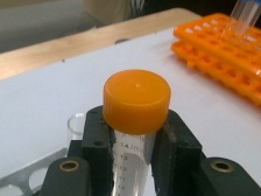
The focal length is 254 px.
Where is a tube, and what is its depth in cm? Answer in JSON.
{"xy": [135, 159], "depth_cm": 9.8}
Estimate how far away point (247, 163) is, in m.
0.267
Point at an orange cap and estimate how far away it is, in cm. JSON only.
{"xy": [136, 101], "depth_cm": 8.6}
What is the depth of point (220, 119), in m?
0.315
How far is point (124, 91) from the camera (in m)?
0.091
